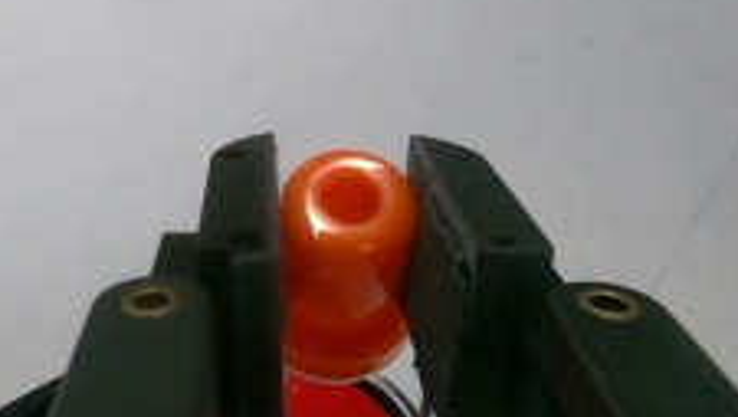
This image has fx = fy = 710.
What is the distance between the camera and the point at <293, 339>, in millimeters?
About 102 millimeters from the camera.
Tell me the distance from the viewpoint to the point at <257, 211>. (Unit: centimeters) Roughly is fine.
It's about 8 centimeters away.
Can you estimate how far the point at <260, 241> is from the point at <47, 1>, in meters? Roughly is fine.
0.25 meters
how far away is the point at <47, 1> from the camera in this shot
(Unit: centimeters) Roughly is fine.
It's roughly 28 centimeters from the lens.
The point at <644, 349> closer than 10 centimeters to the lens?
Yes
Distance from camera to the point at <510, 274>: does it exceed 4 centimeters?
Yes
